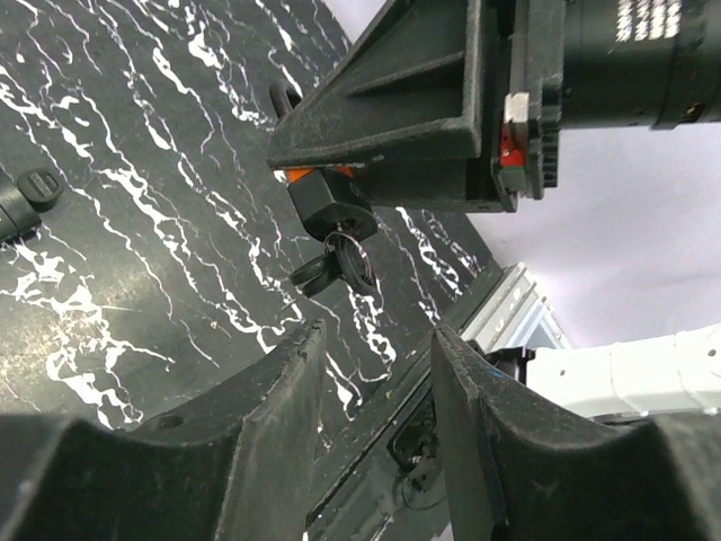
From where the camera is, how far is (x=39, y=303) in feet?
1.243

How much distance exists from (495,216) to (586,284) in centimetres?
16.8

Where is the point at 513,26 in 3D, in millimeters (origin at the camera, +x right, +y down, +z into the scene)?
(52, -82, 162)

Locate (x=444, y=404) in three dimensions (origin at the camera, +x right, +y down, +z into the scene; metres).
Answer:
(0.020, 0.032, 0.115)

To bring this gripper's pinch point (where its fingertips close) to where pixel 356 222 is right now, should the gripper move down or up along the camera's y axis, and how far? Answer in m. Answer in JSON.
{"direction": "up", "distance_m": 0.038}

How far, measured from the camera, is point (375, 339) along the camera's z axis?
1.818ft

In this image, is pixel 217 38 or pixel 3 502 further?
pixel 217 38

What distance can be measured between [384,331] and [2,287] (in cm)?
35.7

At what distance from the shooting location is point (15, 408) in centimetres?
35.0

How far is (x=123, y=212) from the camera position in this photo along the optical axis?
1.434 feet

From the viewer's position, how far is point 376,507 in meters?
0.489

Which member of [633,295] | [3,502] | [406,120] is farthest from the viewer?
[633,295]

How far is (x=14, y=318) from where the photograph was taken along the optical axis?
1.204 ft

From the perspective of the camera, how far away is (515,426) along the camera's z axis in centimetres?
6.9

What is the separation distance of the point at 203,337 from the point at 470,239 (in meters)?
0.422

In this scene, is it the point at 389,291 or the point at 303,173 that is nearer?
the point at 303,173

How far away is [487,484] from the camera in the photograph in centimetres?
6.9

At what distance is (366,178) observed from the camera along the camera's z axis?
214mm

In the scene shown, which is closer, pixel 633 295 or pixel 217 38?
pixel 217 38

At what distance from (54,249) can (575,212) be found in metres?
0.603

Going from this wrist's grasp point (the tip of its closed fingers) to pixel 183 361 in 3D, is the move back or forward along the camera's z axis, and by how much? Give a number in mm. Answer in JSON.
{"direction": "forward", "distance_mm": 276}

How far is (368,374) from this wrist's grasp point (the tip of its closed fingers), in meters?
0.396

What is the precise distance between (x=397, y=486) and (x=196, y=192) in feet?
1.195

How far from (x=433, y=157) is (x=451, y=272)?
52.3 cm

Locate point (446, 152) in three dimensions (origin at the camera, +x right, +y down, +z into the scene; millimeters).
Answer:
(27, -36, 150)

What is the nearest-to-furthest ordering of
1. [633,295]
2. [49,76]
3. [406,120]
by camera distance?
[406,120] → [49,76] → [633,295]

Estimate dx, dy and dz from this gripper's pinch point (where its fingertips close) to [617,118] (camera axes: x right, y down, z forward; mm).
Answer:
(84, -71, 14)
